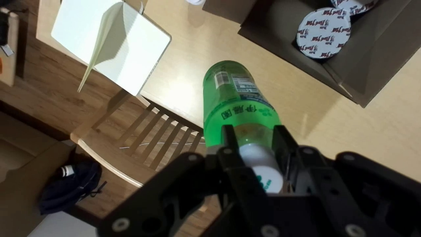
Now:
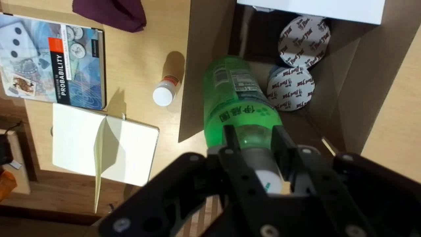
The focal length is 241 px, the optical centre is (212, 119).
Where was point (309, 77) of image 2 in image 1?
[347, 26]
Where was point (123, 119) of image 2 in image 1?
[139, 12]
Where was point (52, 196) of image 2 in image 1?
[32, 98]
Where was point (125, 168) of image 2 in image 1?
[122, 67]
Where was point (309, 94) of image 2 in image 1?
[339, 46]
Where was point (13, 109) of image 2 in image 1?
out of view
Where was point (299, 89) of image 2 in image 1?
[332, 36]
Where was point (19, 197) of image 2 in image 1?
[1, 87]
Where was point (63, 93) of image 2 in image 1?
out of view
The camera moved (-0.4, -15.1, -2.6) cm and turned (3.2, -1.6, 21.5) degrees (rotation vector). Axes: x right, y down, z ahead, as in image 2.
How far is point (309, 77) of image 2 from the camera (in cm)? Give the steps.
Same point in image 1: (347, 26)
Lens distortion: small
Corrected for the turn = (347, 26) rotated by (-3.2, 1.6, -21.5) degrees = (311, -4)
Disparity in y = -4 − 77 = -81 px
Pixels from centre = -4 − 119 = -123 px
Depth = (focal length × move down − pixels from centre × move ahead) ÷ disparity = (241 × (-15.1) − (-123) × (-2.6)) ÷ (-81) = (-3639.1 − 319.8) ÷ (-81) = -3958.9 ÷ (-81) = 48.9 cm
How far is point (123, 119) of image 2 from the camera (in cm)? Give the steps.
Same point in image 1: (139, 12)
Lens distortion: small
Corrected for the turn = (139, 12) rotated by (-3.2, 1.6, -21.5) degrees = (117, 60)
Disparity in y = 60 − 119 = -59 px
Pixels from centre = 60 − 119 = -59 px
Depth = (focal length × move down − pixels from centre × move ahead) ÷ disparity = (241 × (-15.1) − (-59) × (-2.6)) ÷ (-59) = (-3639.1 − 153.4) ÷ (-59) = -3792.5 ÷ (-59) = 64.3 cm
